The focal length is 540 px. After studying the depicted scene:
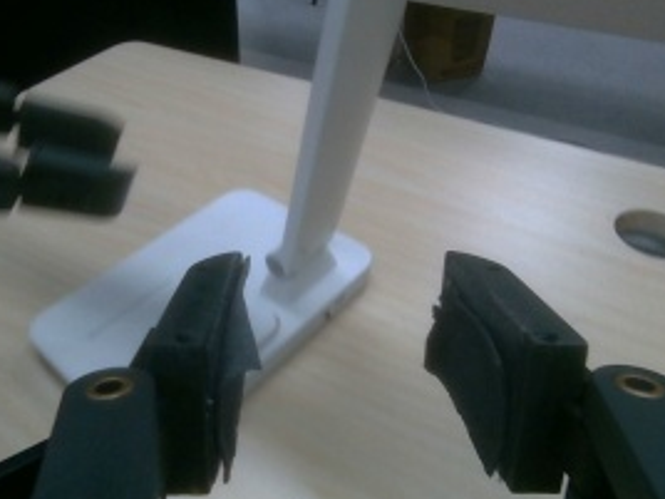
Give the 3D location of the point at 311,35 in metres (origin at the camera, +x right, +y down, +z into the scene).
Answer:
(-0.089, -0.859, 2.183)

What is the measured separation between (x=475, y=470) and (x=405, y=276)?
0.402ft

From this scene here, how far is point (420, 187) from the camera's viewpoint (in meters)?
0.400

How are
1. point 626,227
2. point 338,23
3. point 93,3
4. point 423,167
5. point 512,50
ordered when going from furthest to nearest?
point 512,50, point 93,3, point 423,167, point 626,227, point 338,23

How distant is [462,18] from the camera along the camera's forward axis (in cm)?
178.5

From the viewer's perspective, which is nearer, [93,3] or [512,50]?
[93,3]

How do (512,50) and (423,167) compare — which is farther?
(512,50)

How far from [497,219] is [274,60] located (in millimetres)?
1817

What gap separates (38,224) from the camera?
0.363 meters

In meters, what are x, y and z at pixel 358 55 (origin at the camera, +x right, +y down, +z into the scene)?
(0.009, -0.069, 0.195)

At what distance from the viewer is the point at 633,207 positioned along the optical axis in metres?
0.388

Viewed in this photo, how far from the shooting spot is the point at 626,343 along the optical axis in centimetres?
30.0

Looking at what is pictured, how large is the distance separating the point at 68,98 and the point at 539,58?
196.2 centimetres

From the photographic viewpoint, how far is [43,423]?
0.255m

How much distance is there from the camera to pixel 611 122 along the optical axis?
174.6 cm

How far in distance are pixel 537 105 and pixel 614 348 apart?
1685 mm

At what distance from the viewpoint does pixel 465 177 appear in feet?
1.344

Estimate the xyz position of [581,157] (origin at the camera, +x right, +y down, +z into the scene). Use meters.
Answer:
(0.192, -0.071, 0.431)

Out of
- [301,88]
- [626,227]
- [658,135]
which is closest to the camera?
[626,227]

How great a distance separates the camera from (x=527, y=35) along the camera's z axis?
7.305ft

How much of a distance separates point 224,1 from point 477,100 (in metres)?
0.867

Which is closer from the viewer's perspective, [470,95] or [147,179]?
[147,179]
